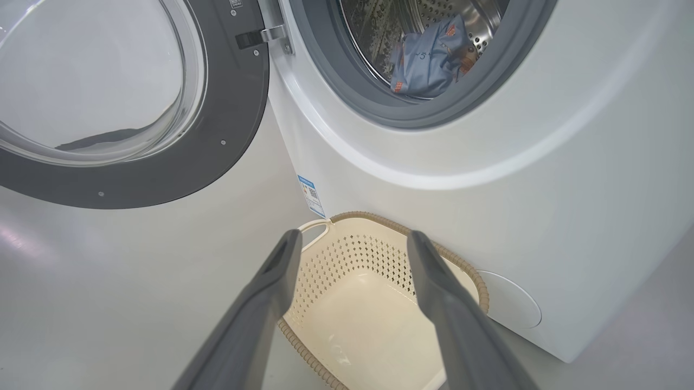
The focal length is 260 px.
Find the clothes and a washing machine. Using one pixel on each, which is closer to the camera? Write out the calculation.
Clothes: at (428, 60), depth ≈ 34.8 cm
Washing machine: at (488, 189), depth ≈ 26.6 cm
Comparison: 26.6 < 34.8
Answer: washing machine
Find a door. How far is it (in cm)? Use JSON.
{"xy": [162, 162], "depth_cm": 41.5}
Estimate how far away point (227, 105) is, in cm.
41.0
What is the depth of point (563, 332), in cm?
28.7
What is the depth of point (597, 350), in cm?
32.8
